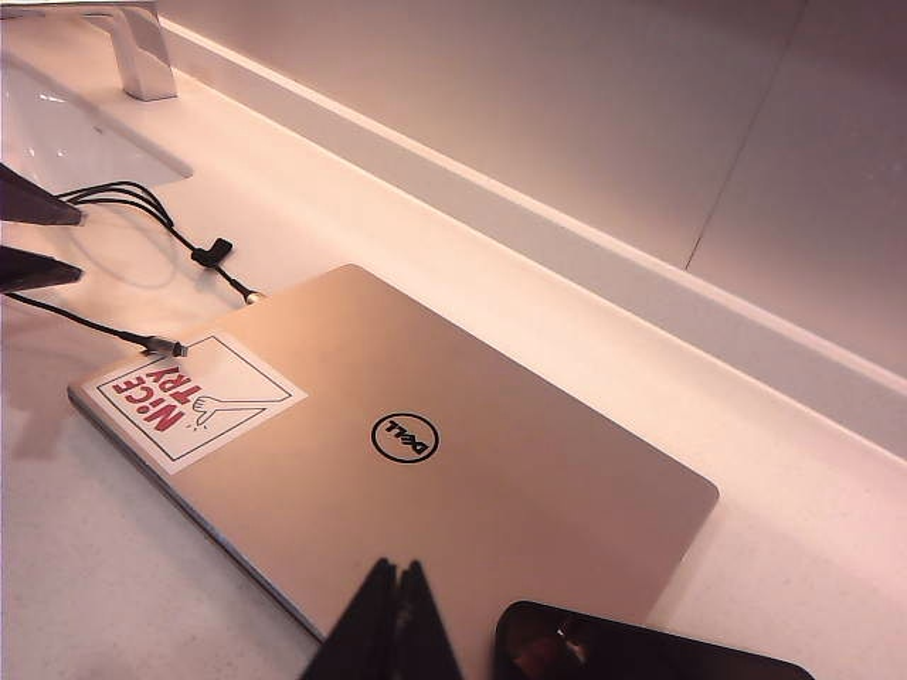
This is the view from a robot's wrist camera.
Q: In the wrist camera image, does the pink-lettered sticker need to be moved right or left to be at the round logo?
A: right
Q: Does the round logo have a width larger than 1.6 cm?
A: yes
Q: In the camera view, which way is the silver laptop from the pink-lettered sticker: left or right?
A: right
